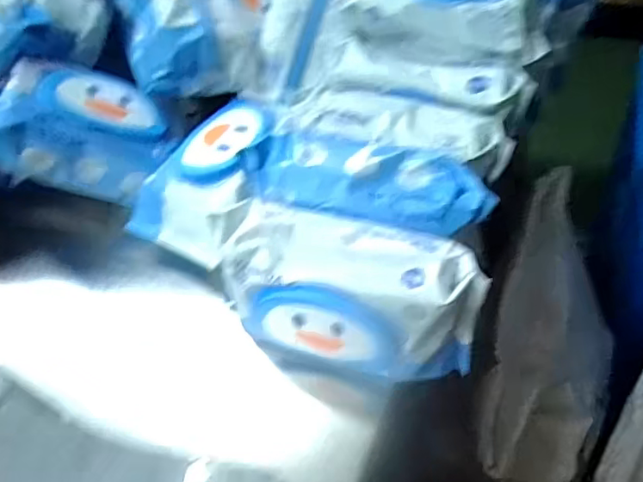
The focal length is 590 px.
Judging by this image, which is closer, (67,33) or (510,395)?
(67,33)

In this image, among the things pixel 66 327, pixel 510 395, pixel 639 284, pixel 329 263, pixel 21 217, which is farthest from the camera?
pixel 639 284

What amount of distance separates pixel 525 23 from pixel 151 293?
0.422 meters

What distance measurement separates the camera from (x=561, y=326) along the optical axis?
2.672ft

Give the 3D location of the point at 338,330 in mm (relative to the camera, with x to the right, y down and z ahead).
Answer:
(13, 65, 421)

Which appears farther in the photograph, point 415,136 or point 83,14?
point 83,14

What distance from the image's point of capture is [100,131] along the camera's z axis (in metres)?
0.548

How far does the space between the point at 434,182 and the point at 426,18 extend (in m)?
0.180

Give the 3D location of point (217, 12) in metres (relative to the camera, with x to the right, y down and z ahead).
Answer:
(-0.101, -0.223, 0.579)

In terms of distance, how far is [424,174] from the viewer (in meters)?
0.454

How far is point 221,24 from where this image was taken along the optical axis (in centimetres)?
57.0

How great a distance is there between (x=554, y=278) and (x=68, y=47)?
2.204 feet

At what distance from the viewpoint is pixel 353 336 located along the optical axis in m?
0.423

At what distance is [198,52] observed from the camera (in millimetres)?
560

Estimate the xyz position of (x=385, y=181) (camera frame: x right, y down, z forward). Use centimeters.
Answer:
(4.9, -4.6, 45.2)

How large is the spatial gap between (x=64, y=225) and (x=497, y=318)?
20.85 inches

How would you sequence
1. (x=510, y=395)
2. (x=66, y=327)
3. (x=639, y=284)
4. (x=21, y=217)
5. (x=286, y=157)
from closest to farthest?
(x=286, y=157)
(x=66, y=327)
(x=21, y=217)
(x=510, y=395)
(x=639, y=284)

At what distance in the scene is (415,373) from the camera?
0.441 m

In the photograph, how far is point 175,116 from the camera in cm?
61.1

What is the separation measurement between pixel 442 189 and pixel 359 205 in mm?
64

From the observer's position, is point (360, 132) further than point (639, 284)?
No

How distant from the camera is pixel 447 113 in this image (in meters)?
0.509

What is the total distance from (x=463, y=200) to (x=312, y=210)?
0.375 feet
